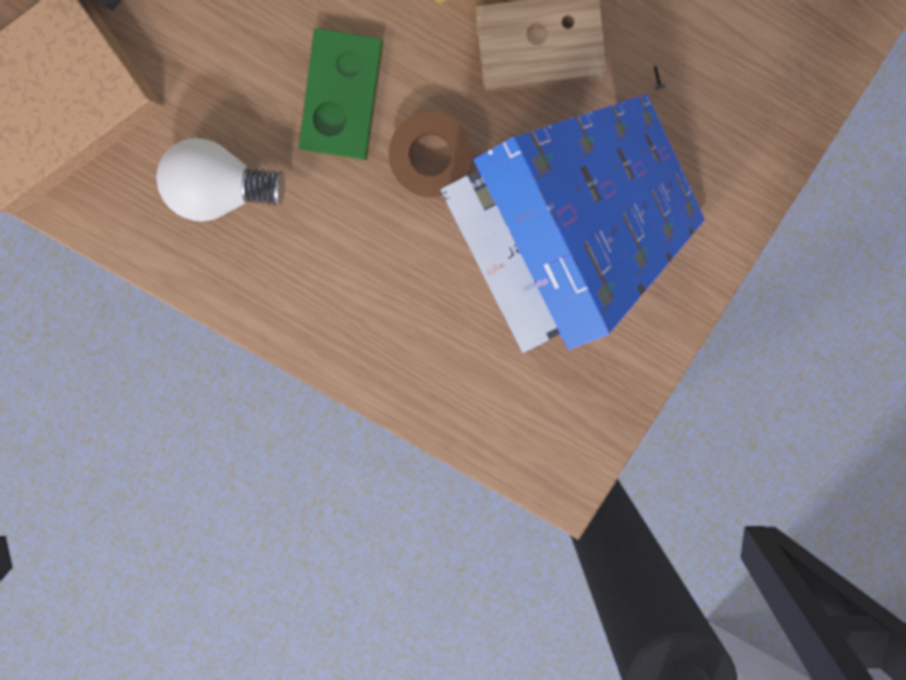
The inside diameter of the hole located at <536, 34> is 1.5 cm.
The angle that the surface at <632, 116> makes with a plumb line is 29°.
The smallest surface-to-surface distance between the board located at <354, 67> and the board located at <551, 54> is 7.0 cm.
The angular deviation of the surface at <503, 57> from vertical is 90°.
